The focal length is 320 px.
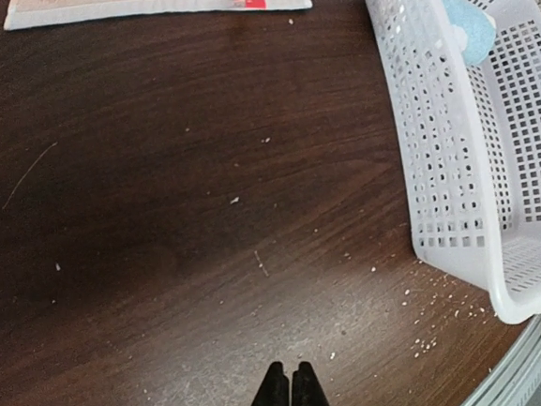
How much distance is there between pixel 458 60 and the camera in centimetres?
16.2

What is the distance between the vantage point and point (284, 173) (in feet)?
0.707

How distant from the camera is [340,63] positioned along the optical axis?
0.246 meters

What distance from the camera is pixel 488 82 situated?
31.5 centimetres

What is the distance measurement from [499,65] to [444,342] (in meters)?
0.336

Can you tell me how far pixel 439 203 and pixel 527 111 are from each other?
0.225 meters

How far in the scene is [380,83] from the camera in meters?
0.257

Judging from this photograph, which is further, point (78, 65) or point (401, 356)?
point (401, 356)

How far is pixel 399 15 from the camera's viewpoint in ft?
0.692

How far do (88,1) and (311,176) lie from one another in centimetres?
22.0

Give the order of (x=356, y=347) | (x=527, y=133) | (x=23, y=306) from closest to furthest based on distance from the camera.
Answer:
(x=23, y=306), (x=356, y=347), (x=527, y=133)

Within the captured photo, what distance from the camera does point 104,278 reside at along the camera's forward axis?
16.9 centimetres

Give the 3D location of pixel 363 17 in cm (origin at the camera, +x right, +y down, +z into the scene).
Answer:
(8.9, -18.4, 26.5)

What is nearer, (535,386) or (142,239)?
(142,239)

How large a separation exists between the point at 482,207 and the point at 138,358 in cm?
22.5

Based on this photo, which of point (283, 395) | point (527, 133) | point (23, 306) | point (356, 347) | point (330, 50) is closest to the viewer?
point (283, 395)

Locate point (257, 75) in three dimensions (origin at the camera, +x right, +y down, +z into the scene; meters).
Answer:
(-0.010, -0.094, 0.219)

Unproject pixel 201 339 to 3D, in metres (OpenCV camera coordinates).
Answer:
(-0.044, 0.085, 0.182)

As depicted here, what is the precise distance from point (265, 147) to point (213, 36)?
0.315 feet

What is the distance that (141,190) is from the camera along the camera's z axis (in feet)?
0.603

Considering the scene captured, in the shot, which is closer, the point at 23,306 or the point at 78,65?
the point at 23,306

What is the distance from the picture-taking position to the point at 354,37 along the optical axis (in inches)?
10.10

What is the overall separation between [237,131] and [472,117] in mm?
151
